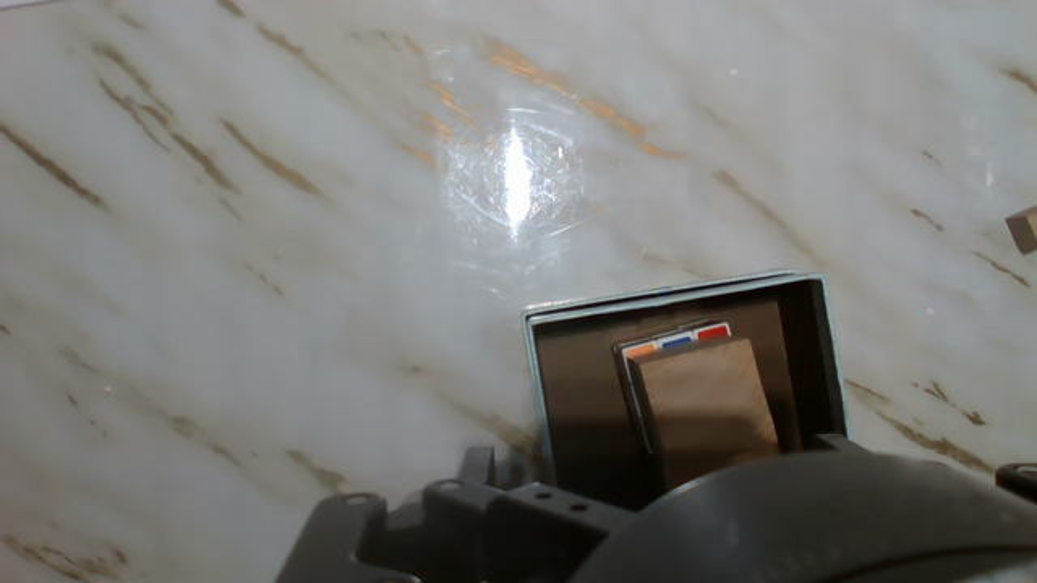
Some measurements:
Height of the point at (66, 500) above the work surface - 0.00 m
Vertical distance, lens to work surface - 0.43 m
